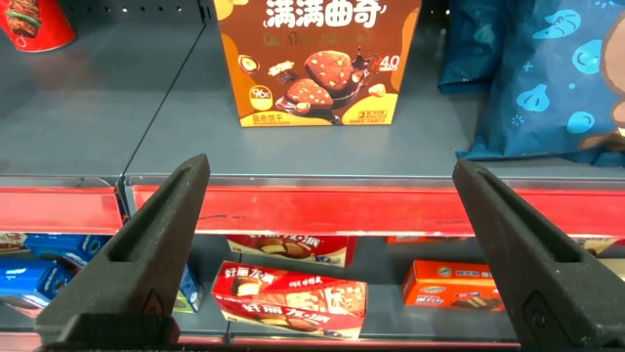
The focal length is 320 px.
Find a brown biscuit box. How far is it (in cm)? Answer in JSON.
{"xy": [315, 50], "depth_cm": 22.0}
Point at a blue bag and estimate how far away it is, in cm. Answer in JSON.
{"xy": [554, 115], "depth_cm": 20.6}
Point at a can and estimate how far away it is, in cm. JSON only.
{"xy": [35, 24], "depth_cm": 36.9}
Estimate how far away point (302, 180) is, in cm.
23.8
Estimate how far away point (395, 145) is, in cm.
25.8
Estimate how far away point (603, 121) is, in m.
0.20
